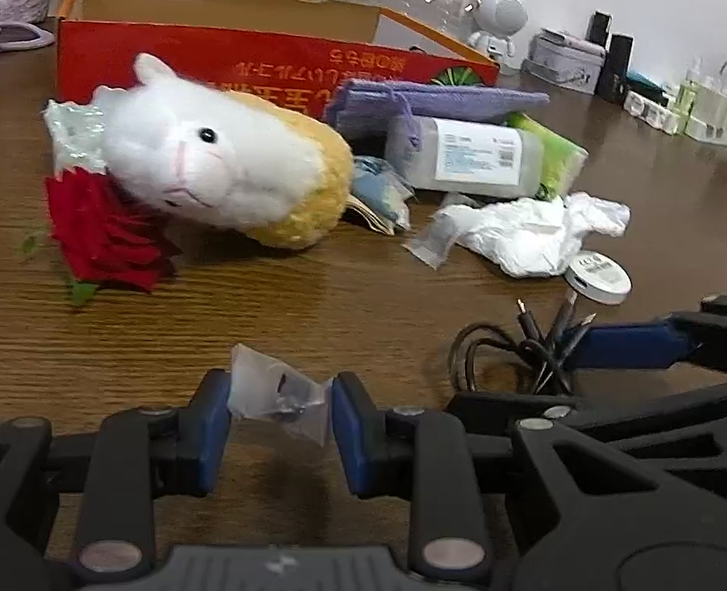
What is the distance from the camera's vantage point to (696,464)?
10.9 cm

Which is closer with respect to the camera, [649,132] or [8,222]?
[8,222]

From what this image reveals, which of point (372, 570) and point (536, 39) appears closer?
point (372, 570)

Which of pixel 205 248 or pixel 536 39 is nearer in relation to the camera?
pixel 205 248

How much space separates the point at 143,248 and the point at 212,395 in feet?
0.353

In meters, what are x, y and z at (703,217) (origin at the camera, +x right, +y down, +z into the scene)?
(0.321, -0.064, 0.478)

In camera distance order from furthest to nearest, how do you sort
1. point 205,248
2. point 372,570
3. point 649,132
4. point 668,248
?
point 649,132
point 668,248
point 205,248
point 372,570

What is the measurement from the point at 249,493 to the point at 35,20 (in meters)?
0.645

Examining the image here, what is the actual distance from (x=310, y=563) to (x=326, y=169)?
198 mm

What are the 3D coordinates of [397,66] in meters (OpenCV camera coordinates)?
(0.027, -0.160, 0.392)

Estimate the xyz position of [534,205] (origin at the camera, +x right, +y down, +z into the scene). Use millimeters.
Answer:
(93, -47, 304)

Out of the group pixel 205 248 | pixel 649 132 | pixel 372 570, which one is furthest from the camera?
pixel 649 132

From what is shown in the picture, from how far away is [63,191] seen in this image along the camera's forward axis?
200 millimetres

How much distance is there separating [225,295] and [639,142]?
0.617 meters

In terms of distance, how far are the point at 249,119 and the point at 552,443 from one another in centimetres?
16.4

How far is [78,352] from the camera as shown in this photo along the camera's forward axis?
0.609 feet

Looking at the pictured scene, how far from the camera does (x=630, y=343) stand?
21.6 centimetres

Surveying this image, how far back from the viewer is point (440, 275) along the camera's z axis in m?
0.284

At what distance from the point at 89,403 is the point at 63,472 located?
0.291ft

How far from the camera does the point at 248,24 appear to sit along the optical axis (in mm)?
539

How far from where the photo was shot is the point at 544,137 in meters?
0.362

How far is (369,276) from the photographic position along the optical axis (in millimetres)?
267

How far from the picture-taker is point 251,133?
0.673 ft
